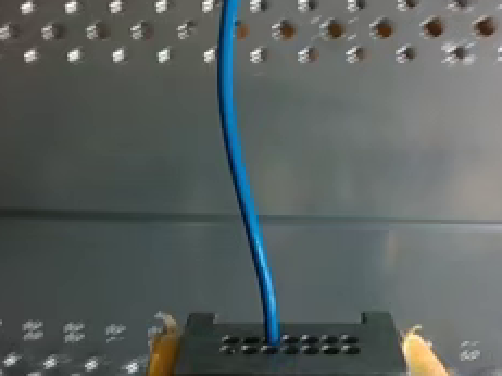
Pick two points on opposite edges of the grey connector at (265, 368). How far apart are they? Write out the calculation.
True span ≈ 4.1 cm
Endpoints: (174, 370), (405, 367)
Span in pixels = √((405 − 174)² + (370 − 367)²) = 231 px
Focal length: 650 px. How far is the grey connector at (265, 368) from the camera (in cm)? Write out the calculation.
Distance from the camera = focal length × true span ÷ span in pixels = 650 × 4.1 ÷ 231 = 11.5 cm
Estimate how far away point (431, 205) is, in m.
0.275
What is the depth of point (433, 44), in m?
0.264
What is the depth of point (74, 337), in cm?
30.6
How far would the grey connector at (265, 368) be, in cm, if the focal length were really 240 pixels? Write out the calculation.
Distance from the camera = focal length × true span ÷ span in pixels = 240 × 4.1 ÷ 231 = 4.3 cm
